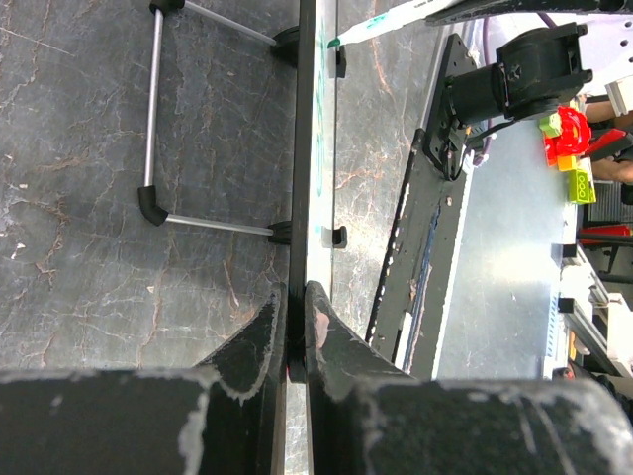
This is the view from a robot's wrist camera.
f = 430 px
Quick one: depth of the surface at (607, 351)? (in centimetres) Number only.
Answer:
94.3
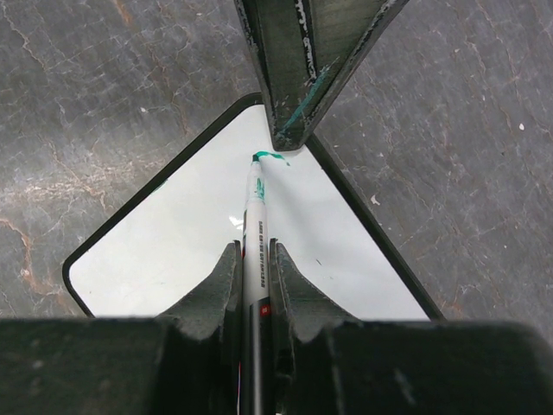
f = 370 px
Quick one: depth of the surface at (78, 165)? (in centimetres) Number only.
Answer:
30.0
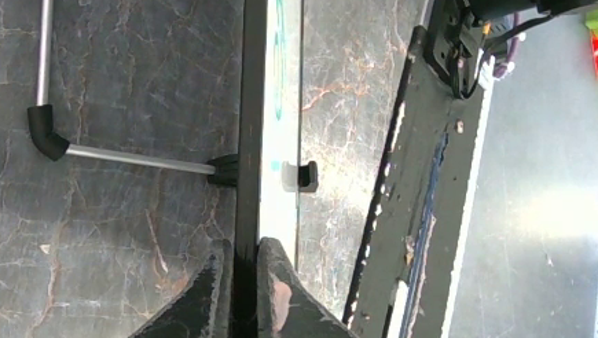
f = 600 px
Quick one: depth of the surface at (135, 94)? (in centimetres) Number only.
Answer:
29.8
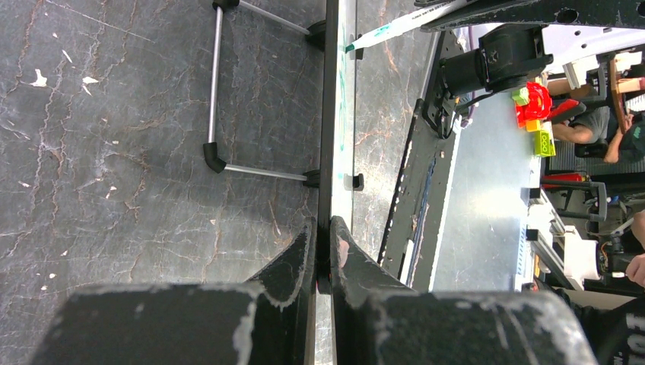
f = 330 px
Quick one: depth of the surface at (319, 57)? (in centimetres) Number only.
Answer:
36.1
